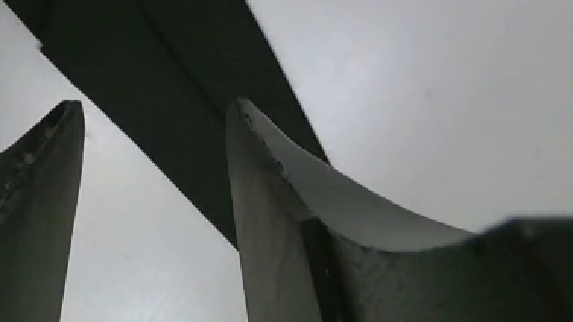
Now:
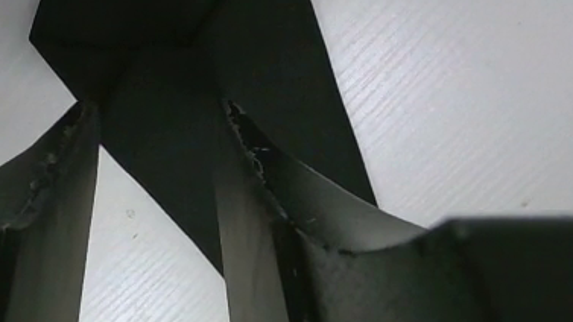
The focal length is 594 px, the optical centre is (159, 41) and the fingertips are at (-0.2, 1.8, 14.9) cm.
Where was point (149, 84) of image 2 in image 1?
[83, 5]
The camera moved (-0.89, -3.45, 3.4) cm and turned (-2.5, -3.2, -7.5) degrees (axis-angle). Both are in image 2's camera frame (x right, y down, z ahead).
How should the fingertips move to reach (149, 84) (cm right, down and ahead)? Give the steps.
In image 1: (83, 5)
Lens distortion: small
Without the rotation = (83, 5) rotated by (2.5, 3.2, 7.5) degrees = (123, -28)
Parallax in y = -28 - 84 = -112 px
Pixels from centre = -28 - 41 = -69 px
Depth = (focal length * move down - pixels from centre * move ahead) / parallax = (594 * (-3.45) - (-69) * 3.4) / (-112) = (-2049.3 - (-234.6)) / (-112) = -1814.7 / (-112) = 16.2 cm
Right of the camera = (x - centre x) * depth / focal length = (149 - 159) * 16.2 / 594 = -0.3 cm
Down from the camera = (y - centre y) * depth / focal length = (84 - 41) * 16.2 / 594 = 1.2 cm
Offset = (right, down, depth) - fingertips = (-0.3, 1.2, 16.2) - (-0.2, 1.8, 14.9) = (-0.1, -0.6, 1.3) cm
Between the fingers? maybe
